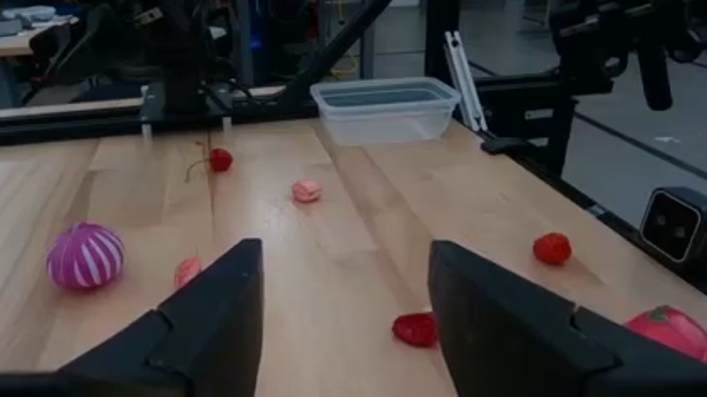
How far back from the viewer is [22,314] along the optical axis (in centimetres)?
37.4

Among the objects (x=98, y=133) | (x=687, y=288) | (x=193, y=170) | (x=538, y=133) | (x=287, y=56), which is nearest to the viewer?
(x=687, y=288)

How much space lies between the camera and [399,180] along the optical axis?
0.582m

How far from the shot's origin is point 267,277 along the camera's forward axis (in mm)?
421

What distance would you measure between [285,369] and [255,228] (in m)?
0.176

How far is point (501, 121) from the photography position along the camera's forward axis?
837mm

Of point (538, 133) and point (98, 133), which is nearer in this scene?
point (98, 133)

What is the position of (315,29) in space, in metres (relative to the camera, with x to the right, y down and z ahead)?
(-0.233, -1.027, 3.244)

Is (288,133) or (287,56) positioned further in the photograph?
(287,56)

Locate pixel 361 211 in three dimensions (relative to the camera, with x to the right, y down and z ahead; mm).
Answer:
(6, 12, 519)

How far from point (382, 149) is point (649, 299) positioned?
13.16 inches

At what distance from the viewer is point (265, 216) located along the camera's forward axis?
50.7 cm

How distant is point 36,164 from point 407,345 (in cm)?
50.8

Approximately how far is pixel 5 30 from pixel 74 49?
1.841 metres

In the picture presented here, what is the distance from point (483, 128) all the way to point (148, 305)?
0.493 m

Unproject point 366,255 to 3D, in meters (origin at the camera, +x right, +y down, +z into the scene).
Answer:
(0.009, 0.047, 0.453)

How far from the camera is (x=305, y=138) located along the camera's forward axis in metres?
0.698

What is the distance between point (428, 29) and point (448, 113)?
0.168m

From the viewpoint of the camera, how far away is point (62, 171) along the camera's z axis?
601mm

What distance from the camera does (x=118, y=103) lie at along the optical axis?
83.2cm

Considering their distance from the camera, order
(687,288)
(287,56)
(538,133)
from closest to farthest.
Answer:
(687,288)
(538,133)
(287,56)

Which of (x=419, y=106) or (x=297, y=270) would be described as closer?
(x=297, y=270)

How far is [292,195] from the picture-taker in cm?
54.7
